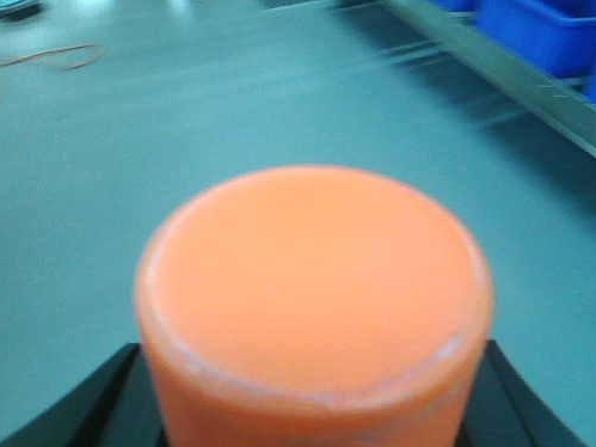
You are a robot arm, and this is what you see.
> Which is further off, the orange cylinder at pixel (311, 310) or the spot at pixel (311, 93)?
the spot at pixel (311, 93)
> Which is further off, the spot at pixel (12, 236) or the spot at pixel (180, 311)?
the spot at pixel (12, 236)
> Which is further off, the spot at pixel (330, 346) or the spot at pixel (25, 84)?
the spot at pixel (25, 84)
> Which is further off, the spot at pixel (292, 99) or the spot at pixel (462, 285)?
the spot at pixel (292, 99)
